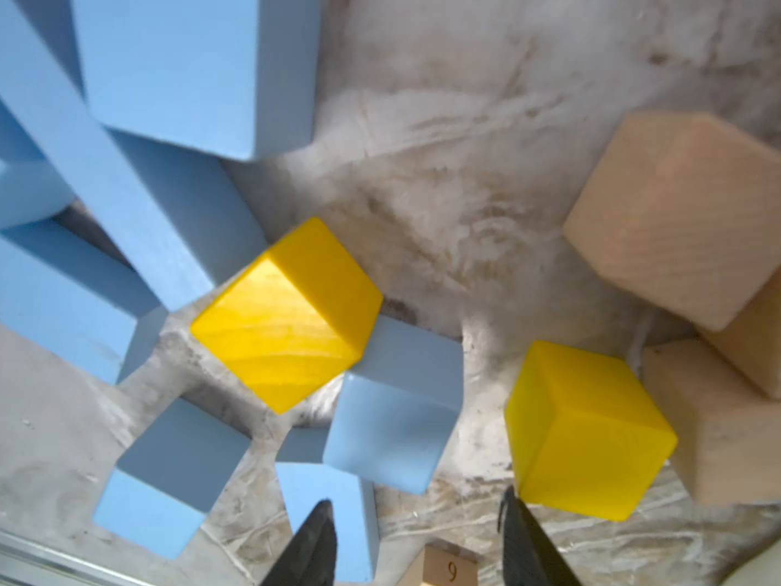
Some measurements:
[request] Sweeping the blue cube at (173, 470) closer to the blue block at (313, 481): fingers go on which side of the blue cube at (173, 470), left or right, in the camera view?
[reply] left
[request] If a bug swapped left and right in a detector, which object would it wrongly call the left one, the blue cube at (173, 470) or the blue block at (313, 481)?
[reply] the blue block
